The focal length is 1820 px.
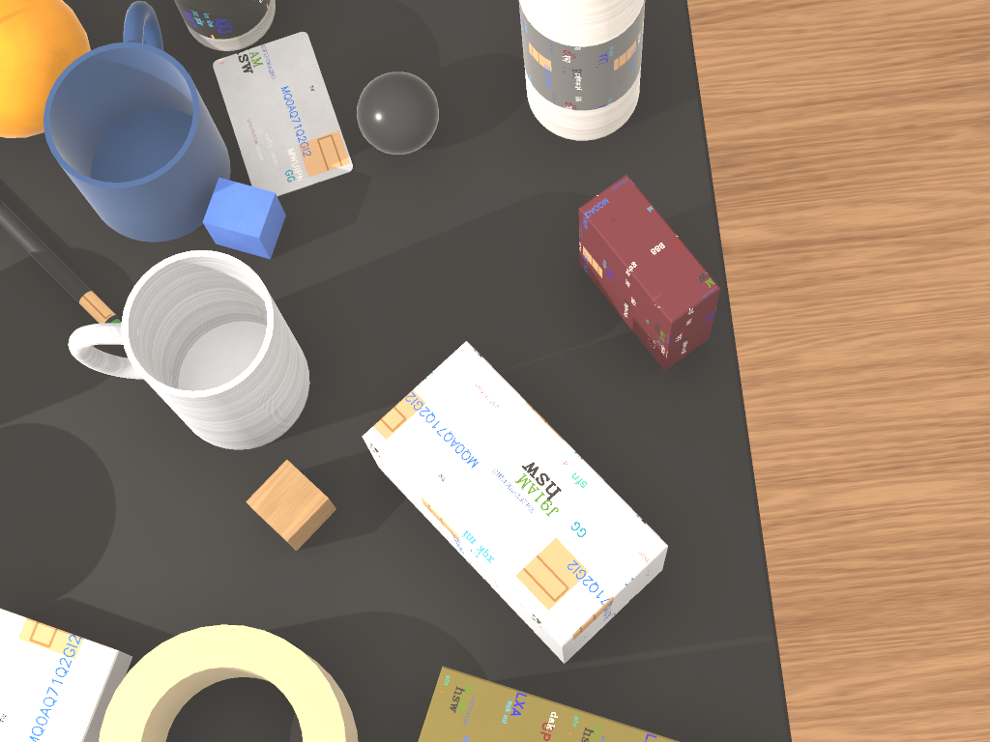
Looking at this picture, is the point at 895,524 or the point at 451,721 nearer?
the point at 451,721

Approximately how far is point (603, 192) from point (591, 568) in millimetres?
178

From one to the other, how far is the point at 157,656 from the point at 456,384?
19.0 centimetres

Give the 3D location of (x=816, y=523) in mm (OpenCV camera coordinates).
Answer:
(325, 154, 1837)

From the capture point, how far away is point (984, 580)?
1.813 metres

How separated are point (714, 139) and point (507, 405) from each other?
1157 millimetres

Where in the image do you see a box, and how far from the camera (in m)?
(647,272), 0.847 m

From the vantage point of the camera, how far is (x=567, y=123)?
0.938m

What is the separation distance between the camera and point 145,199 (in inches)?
35.33

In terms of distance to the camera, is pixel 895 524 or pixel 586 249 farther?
pixel 895 524

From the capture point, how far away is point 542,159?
0.957 metres

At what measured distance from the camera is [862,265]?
1.905 metres

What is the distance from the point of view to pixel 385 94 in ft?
3.034

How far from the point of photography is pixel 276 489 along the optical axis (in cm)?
88.8

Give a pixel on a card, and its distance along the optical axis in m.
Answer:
[282, 115], 0.970 m

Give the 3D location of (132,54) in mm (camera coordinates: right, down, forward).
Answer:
(-181, -158, 906)

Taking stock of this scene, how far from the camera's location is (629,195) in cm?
85.7

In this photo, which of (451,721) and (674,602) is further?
(674,602)

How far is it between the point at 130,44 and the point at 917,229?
1.191 m
